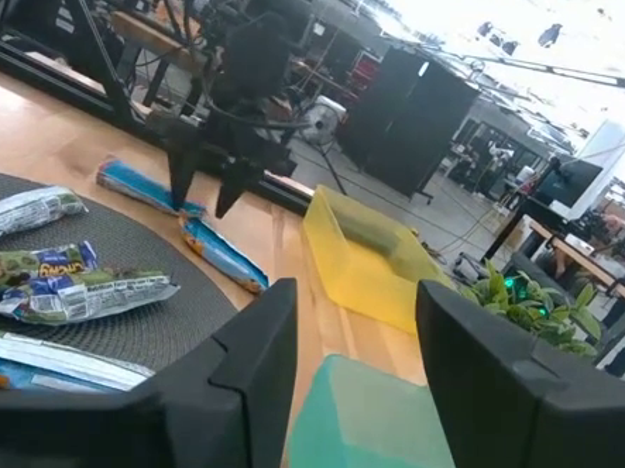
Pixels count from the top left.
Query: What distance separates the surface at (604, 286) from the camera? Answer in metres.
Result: The surface at (604, 286) sits about 2.907m away.
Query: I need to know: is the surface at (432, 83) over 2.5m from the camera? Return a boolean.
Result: true
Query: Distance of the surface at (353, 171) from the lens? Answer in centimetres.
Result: Looks like 522.0cm.
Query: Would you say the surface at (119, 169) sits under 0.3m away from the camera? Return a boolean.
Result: false
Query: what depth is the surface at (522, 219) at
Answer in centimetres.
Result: Roughly 366.7cm from the viewpoint.
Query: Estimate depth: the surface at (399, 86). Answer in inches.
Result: About 201.9in.
